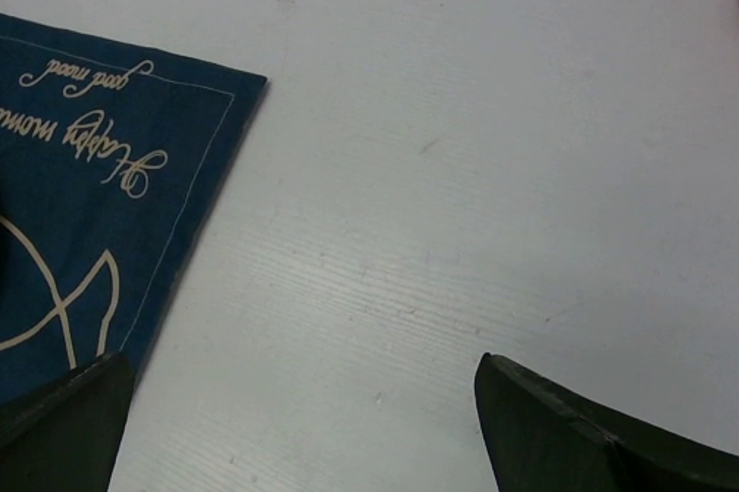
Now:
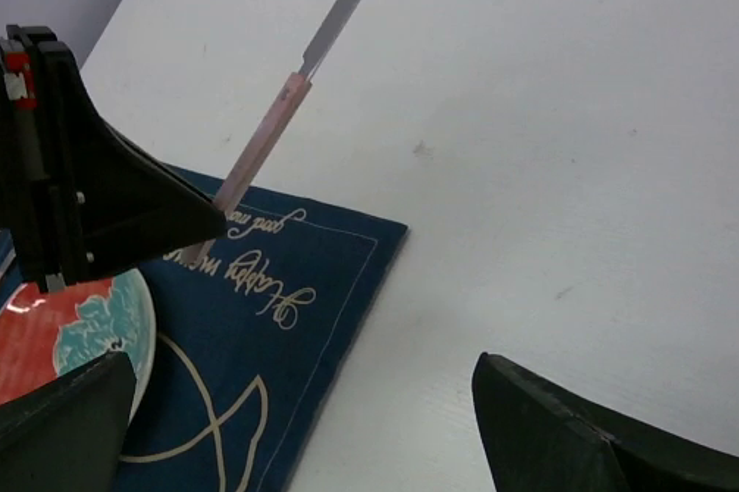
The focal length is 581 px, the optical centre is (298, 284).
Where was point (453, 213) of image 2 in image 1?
[315, 63]
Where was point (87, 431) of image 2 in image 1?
on the gripper
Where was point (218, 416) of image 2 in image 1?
[63, 297]
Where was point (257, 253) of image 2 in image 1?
[99, 113]
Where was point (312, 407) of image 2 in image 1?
[167, 280]
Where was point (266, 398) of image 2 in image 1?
[117, 274]
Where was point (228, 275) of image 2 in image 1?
[66, 140]
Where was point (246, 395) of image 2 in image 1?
[94, 272]
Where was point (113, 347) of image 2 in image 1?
out of view
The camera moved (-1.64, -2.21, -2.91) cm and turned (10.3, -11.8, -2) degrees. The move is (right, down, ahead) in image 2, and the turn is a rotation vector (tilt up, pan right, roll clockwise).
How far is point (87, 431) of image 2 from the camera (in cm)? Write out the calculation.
Same point in image 1: it moves with the camera, so can't triangulate
Depth by eye ≈ 11.9 cm
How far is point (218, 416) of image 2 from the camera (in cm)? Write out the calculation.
Same point in image 1: (63, 297)
Lens distortion: small
Without the rotation = (63, 297) rotated by (-10.3, 11.8, 2) degrees = (188, 394)
Parallax in x = 188 − 218 = -30 px
Pixels from centre = 188 − 298 = -110 px
Depth = (focal length × move right − pixels from centre × move ahead) / parallax = (581 × (-1.64) − (-110) × (-2.91)) / (-30) = (-952.84 − 320.1) / (-30) = -1272.94 / (-30) = 42.4 cm
